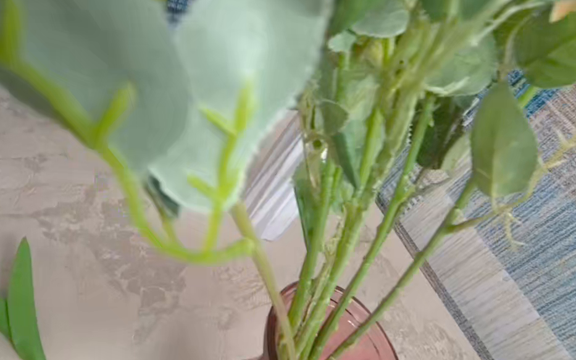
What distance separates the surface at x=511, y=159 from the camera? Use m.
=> I'd say 0.186 metres.
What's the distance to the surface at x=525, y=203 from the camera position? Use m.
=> Estimated at 0.680 metres.
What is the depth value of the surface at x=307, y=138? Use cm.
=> 19.2 centimetres or so.
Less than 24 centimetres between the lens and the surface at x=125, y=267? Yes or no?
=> No
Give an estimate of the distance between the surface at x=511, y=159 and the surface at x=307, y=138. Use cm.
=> Just about 8.9 centimetres.
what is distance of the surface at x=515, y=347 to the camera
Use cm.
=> Depth: 70.3 centimetres.
